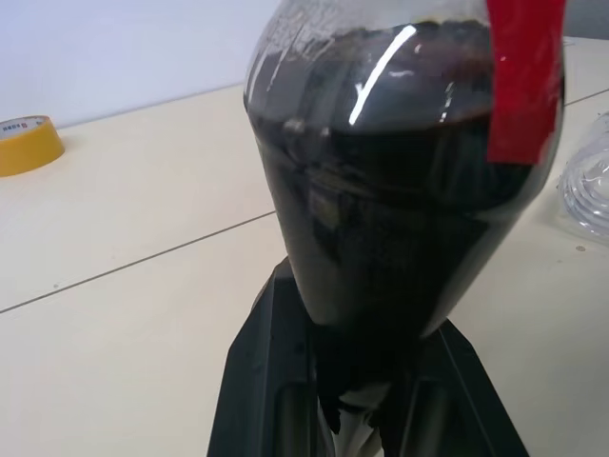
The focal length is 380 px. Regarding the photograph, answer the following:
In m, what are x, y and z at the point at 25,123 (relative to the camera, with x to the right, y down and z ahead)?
(-0.327, -0.128, 0.437)

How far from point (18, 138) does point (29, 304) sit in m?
0.260

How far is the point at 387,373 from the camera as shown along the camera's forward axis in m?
0.066

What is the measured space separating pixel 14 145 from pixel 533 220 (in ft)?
1.618

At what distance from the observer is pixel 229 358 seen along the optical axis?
0.206 feet

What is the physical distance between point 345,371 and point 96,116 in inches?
23.48

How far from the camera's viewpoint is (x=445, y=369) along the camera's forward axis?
0.208ft

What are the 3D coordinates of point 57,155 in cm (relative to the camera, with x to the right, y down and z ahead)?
(-28.7, -9.0, 43.4)

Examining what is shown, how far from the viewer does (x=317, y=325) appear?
2.50 inches

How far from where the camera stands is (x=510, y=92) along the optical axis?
0.163 feet

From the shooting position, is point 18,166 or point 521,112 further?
point 18,166

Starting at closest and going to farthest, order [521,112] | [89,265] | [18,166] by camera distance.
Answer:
[521,112]
[89,265]
[18,166]

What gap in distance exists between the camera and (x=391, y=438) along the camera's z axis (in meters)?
0.068

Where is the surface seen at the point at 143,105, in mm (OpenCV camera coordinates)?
(-240, -190, 559)

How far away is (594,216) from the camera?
0.763ft

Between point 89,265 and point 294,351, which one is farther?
point 89,265

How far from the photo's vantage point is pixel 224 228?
0.902ft

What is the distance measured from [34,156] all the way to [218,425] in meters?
0.472

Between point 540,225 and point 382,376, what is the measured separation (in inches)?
8.76

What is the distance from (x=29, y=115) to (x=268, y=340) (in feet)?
1.964

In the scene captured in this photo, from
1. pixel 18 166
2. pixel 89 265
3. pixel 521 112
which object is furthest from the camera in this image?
pixel 18 166

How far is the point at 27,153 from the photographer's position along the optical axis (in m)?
0.408
